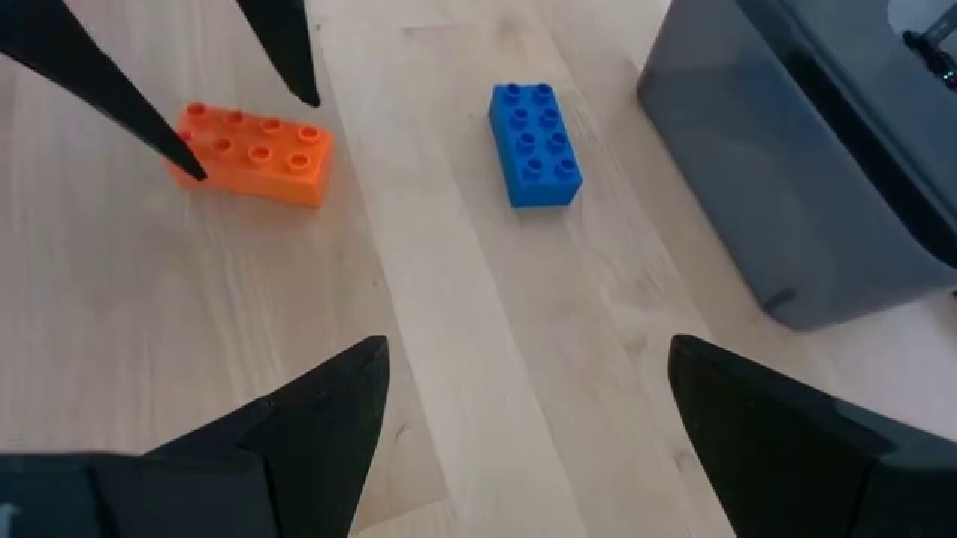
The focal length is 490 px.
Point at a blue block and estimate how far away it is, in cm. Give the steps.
Location: (536, 156)
Edges: (519, 86), (549, 205)
Apparent size = sqrt((549 - 519)^2 + (205 - 86)^2) = 123 px
Physical size ≈ 6.3 cm
Depth = focal length * physical size / apparent size = 490 * 6.3 / 123 = 25.1 cm
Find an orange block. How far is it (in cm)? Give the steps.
Location: (263, 156)
Edges: (244, 192), (259, 116)
Apparent size = sqrt((259 - 244)^2 + (192 - 116)^2) = 77 px
Physical size ≈ 3.4 cm
Depth = focal length * physical size / apparent size = 490 * 3.4 / 77 = 21.6 cm
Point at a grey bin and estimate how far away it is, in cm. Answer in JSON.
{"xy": [802, 112], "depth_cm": 19.1}
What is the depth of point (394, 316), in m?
0.21
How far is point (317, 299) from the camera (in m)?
0.20
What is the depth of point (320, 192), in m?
0.21
